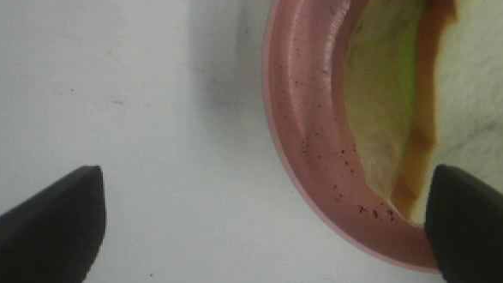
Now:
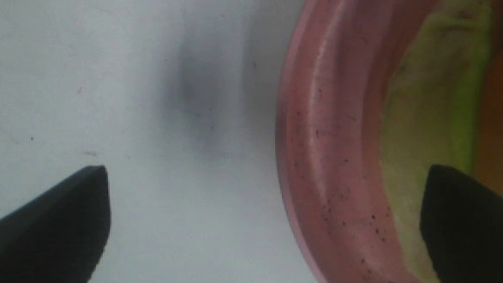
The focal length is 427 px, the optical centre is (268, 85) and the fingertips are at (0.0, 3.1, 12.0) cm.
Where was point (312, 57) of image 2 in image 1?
[289, 22]
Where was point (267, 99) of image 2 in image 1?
[257, 58]
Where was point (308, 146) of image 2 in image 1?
[288, 93]
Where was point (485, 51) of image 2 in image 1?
[419, 11]
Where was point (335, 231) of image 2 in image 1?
[312, 161]
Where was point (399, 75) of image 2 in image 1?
[357, 34]
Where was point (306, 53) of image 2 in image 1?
[284, 19]
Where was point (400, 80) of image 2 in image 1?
[357, 37]
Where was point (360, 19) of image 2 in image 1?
out of view
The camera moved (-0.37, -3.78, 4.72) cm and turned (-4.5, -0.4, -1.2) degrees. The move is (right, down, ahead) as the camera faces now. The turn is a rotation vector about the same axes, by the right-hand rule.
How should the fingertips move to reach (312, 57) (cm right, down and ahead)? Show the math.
Same point in image 1: (289, 22)
Lens distortion: small
With the camera's turn undone = (289, 22) rotated by (4.5, 0.4, 1.2) degrees = (294, -12)
Shift in y = -12 − 57 = -69 px
Pixels from centre = -12 − 85 = -97 px
Depth = (focal length × move down − pixels from centre × move ahead) / shift = (427 × (-3.78) − (-97) × 4.72) / (-69) = (-1614.06 − (-457.84)) / (-69) = -1156.22 / (-69) = 16.8 cm
Right of the camera = (x − centre x) × depth / focal length = (312 − 268) × 16.8 / 427 = 1.7 cm
Down from the camera = (y − centre y) × depth / focal length = (57 − 85) × 16.8 / 427 = -1.1 cm
Offset = (right, down, depth) − fingertips = (1.7, -1.1, 16.8) − (0.0, 3.1, 12.0) = (1.7, -4.2, 4.8) cm
Between the fingers? no
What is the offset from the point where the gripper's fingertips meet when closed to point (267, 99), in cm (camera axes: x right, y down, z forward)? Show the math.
Same point in image 1: (257, 58)
Lens distortion: small
With the camera's turn undone = (257, 58) rotated by (4.5, 0.4, 1.2) degrees = (261, 24)
Shift in y = 24 − 99 = -75 px
Pixels from centre = 24 − 85 = -61 px
Depth = (focal length × move down − pixels from centre × move ahead) / shift = (427 × (-3.78) − (-61) × 4.72) / (-75) = (-1614.06 − (-287.92)) / (-75) = -1326.14 / (-75) = 17.7 cm
Right of the camera = (x − centre x) × depth / focal length = (267 − 268) × 17.7 / 427 = 0.0 cm
Down from the camera = (y − centre y) × depth / focal length = (99 − 85) × 17.7 / 427 = 0.6 cm
Offset = (right, down, depth) − fingertips = (0.0, 0.6, 17.7) − (0.0, 3.1, 12.0) = (0.0, -2.5, 5.7) cm
Between the fingers? no
